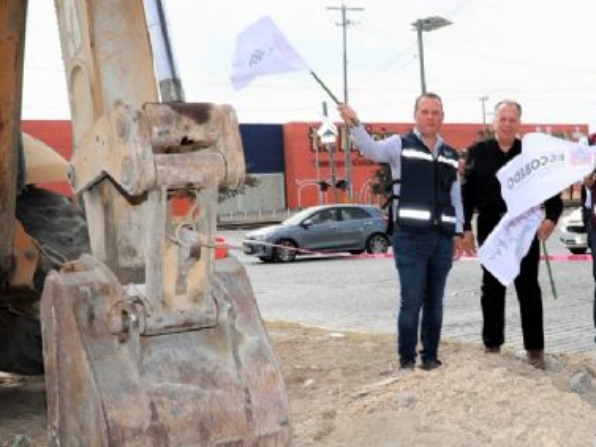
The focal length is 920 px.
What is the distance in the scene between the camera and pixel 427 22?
40060 millimetres

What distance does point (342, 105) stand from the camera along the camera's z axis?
5.67 meters

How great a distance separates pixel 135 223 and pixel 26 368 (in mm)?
2932

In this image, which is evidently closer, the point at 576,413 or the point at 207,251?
the point at 207,251

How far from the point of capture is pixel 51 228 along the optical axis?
5.42 meters

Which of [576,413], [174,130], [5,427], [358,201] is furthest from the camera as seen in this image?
[358,201]

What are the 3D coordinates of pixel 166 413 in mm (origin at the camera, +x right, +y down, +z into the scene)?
(-355, 518, 2574)

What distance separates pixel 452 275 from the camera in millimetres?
14416

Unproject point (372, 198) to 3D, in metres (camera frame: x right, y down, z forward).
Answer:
(3.96, -1.35, 48.99)

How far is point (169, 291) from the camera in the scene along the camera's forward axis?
2679 mm

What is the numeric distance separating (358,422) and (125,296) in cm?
226

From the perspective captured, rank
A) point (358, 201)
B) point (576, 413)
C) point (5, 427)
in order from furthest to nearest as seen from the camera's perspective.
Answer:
point (358, 201)
point (5, 427)
point (576, 413)

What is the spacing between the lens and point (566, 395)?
14.4 feet

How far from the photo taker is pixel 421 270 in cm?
591

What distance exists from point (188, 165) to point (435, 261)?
3687 mm

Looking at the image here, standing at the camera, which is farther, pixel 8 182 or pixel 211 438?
pixel 8 182

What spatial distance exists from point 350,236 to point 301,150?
96.6 feet

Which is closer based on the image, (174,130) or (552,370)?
(174,130)

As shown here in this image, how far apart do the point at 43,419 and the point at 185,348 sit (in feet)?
12.2

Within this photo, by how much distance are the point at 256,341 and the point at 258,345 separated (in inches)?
0.5

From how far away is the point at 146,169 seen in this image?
2.52 meters

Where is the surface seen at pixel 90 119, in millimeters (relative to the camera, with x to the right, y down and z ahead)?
(-630, -320, 2921)

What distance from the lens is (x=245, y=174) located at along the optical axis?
8.61 feet
